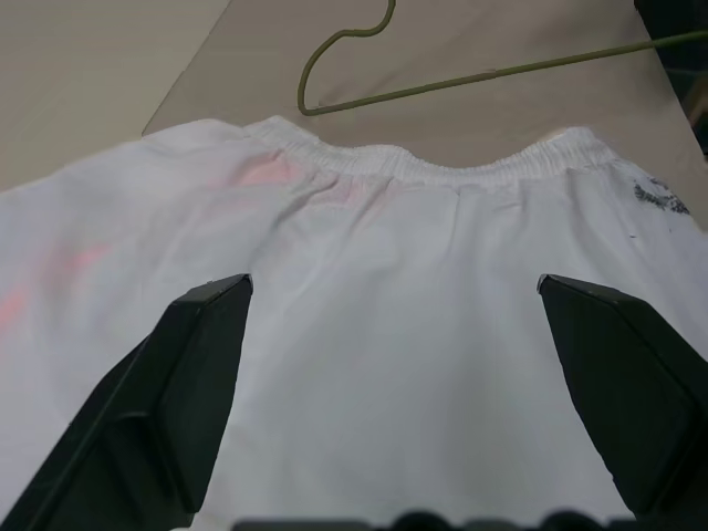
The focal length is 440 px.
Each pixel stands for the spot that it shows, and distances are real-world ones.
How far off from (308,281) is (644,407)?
0.165m

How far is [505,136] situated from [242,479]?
0.843 feet

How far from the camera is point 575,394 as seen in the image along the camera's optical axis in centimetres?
8.9

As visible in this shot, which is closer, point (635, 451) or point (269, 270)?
point (635, 451)

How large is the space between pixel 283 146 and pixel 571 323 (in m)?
0.249

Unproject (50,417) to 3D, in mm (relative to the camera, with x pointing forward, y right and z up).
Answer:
(182, -129, -64)

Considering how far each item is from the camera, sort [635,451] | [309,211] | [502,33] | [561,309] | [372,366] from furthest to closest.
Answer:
1. [502,33]
2. [309,211]
3. [372,366]
4. [561,309]
5. [635,451]

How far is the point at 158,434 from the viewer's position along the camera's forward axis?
0.060 meters

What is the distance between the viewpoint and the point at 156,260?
0.243 m

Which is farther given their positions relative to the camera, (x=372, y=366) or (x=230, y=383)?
(x=372, y=366)

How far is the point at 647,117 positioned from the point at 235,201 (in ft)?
0.912

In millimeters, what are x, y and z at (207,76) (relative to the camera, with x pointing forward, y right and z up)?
(392, -134, 171)

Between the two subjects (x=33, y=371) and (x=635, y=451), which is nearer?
(x=635, y=451)

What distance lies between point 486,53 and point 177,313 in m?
0.362

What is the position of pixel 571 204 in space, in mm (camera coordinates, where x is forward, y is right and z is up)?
(236, 117, 34)

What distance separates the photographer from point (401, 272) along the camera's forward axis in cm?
22.0

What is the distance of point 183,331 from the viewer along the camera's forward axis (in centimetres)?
7.1

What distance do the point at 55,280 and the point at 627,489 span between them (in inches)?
10.48

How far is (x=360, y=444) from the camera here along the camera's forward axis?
0.577ft

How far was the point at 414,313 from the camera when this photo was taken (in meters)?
0.207

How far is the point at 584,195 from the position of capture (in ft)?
0.780

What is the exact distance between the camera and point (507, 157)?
0.269 m

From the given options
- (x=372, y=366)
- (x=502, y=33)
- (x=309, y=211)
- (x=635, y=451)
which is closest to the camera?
(x=635, y=451)
